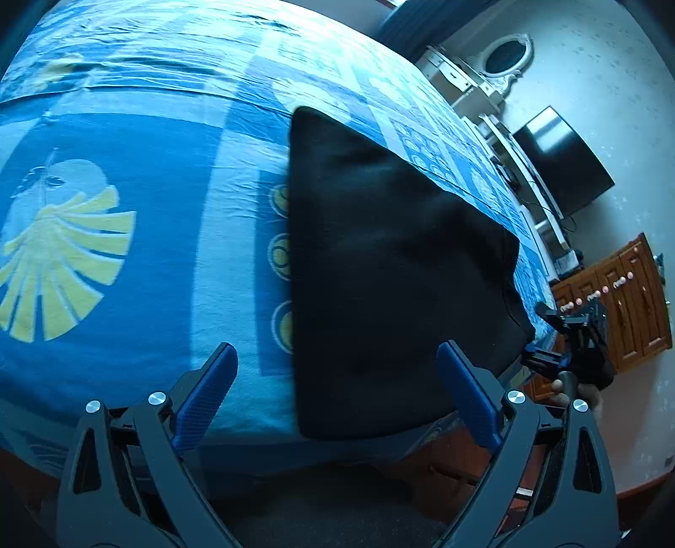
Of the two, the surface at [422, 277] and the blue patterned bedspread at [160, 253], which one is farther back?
the surface at [422, 277]
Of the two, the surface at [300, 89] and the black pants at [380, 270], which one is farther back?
the surface at [300, 89]
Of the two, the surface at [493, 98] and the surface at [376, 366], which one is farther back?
the surface at [493, 98]
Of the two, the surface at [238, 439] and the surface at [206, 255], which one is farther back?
the surface at [206, 255]
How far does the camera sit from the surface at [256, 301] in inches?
6.0 in
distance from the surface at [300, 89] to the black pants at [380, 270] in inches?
11.4 in
